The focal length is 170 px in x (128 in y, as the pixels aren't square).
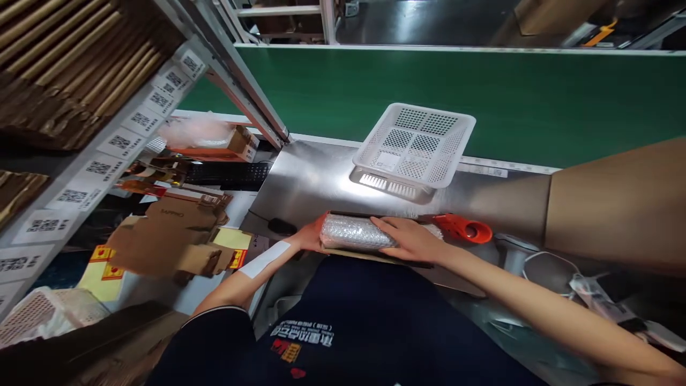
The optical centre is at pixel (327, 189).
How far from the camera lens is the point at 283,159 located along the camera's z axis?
744mm

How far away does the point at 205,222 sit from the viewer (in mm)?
659

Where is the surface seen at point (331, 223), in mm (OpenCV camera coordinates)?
(10, 104, 393)

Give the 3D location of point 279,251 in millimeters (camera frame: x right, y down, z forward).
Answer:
(-118, 203, 419)

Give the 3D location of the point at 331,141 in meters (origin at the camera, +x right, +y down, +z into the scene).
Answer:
(0.021, -0.275, 0.726)

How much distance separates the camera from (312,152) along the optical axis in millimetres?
762

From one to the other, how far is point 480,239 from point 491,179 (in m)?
0.307

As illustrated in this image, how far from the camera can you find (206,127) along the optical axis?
64.0cm

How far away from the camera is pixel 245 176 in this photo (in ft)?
2.586

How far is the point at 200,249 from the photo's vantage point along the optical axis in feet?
1.873

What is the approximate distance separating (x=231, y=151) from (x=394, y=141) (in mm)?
681

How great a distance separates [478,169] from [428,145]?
215 mm

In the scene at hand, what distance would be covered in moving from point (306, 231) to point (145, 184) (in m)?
0.821

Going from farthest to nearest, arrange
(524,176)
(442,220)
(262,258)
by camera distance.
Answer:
1. (524,176)
2. (442,220)
3. (262,258)

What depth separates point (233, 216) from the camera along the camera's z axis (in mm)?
755

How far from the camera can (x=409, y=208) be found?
0.617 m

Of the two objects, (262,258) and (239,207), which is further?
(239,207)

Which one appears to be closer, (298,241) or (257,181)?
(298,241)

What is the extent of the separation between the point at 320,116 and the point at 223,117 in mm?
1112

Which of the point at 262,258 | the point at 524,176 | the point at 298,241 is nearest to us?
the point at 262,258

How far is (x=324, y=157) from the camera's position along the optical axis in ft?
2.479

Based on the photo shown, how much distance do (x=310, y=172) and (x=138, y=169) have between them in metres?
0.718

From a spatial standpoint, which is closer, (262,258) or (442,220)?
(262,258)
